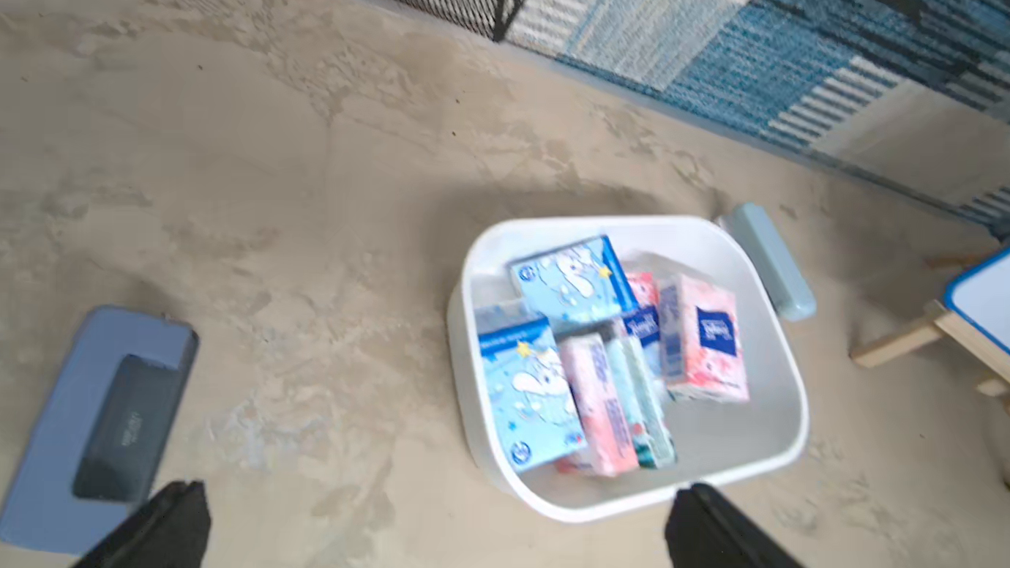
width of the tissue packet located at (531, 397) (inches) = 1.9
